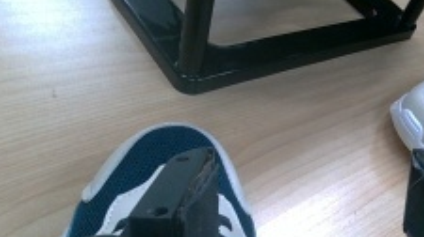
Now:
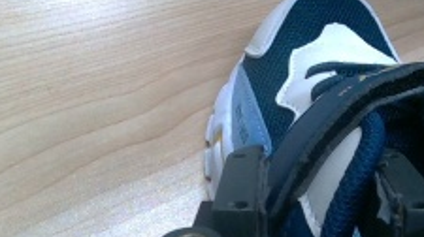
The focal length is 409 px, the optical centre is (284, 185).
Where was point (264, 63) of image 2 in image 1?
[90, 208]
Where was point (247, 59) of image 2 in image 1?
[80, 202]
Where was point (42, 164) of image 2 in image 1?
out of view
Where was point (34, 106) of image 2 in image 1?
out of view
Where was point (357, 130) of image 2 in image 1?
out of view
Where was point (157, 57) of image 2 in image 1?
[17, 185]
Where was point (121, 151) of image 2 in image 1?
out of view
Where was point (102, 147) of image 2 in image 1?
out of view
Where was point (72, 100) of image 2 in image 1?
out of view
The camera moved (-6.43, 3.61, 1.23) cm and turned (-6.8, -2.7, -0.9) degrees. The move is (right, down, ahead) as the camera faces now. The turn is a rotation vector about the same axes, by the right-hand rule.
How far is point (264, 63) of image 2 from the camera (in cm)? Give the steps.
Match in image 1: (90, 208)
Lens distortion: small
With the camera's turn undone = (90, 208) rotated by (6.8, 2.7, 0.9) degrees = (113, 157)
Shift in x = 113 - 264 = -151 px
Pixels from centre = 113 - 284 = -171 px
Depth = (focal length × move right - pixels from centre × move ahead) / shift = (409 × (-6.43) - (-171) × 1.23) / (-151) = (-2629.87 - (-210.33)) / (-151) = -2419.54 / (-151) = 16.0 cm
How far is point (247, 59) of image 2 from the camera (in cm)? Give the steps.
Match in image 1: (80, 202)
Lens distortion: small
With the camera's turn undone = (80, 202) rotated by (6.8, 2.7, 0.9) degrees = (103, 151)
Shift in x = 103 - 247 = -144 px
Pixels from centre = 103 - 284 = -181 px
Depth = (focal length × move right - pixels from centre × move ahead) / shift = (409 × (-6.43) - (-181) × 1.23) / (-144) = (-2629.87 - (-222.63)) / (-144) = -2407.24 / (-144) = 16.7 cm
